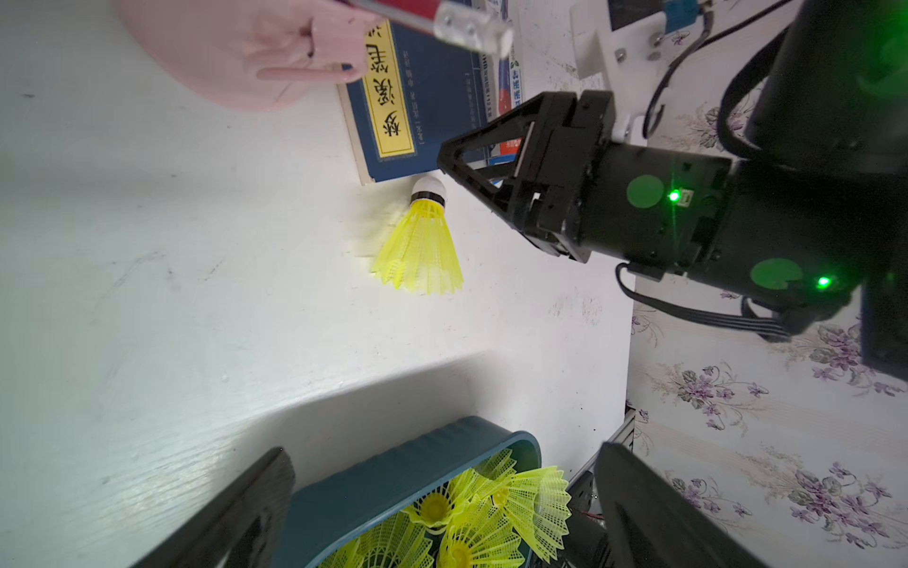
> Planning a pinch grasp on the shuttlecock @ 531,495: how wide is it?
Around 6.5 cm.
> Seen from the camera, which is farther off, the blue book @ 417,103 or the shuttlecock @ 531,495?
The shuttlecock.
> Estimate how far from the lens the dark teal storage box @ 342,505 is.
Around 18.9 cm.
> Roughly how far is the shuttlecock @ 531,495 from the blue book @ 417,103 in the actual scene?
Around 30.5 cm.
